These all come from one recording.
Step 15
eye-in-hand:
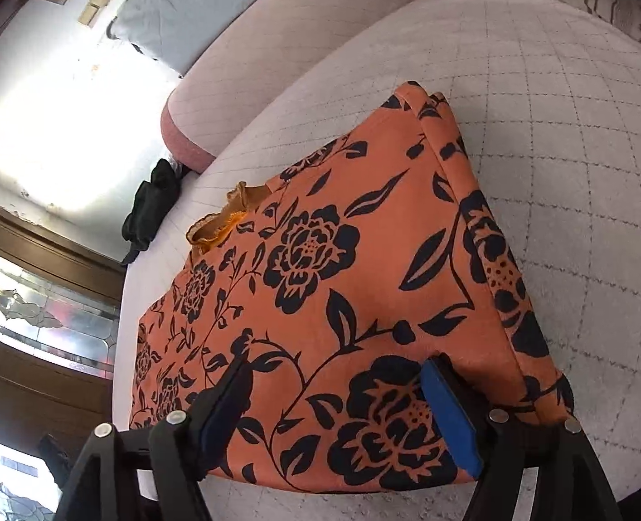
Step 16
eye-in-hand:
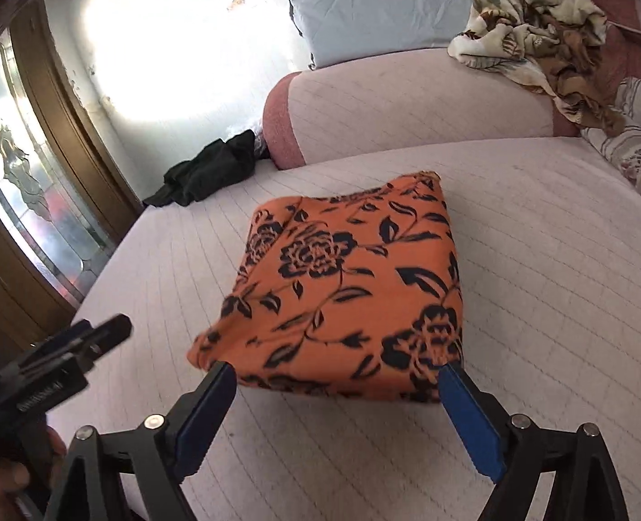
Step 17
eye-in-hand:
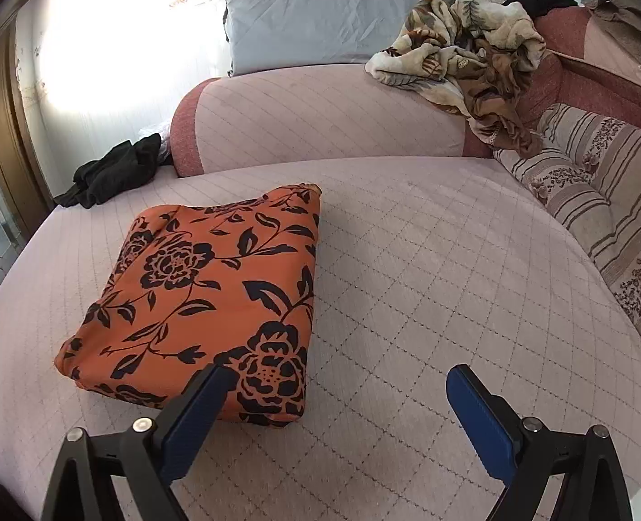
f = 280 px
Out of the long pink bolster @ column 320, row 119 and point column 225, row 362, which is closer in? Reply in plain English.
Pretty sure it's point column 225, row 362.
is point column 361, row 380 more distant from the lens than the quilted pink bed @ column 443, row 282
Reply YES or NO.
NO
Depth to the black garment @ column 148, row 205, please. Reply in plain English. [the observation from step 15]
The black garment @ column 148, row 205 sits about 63.0 cm away.
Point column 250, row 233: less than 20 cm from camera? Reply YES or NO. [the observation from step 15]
NO
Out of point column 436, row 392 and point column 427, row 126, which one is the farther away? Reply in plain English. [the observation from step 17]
Point column 427, row 126.
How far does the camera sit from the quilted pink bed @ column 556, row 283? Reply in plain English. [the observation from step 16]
Roughly 24.3 cm.
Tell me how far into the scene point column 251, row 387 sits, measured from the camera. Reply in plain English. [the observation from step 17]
Looks like 16.3 cm.
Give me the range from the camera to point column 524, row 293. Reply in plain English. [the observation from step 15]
8.4 cm, roughly.
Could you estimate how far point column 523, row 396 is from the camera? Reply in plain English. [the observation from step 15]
Somewhere near 7.2 cm.
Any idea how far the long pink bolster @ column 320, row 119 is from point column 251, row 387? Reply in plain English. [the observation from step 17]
Just about 59.2 cm.
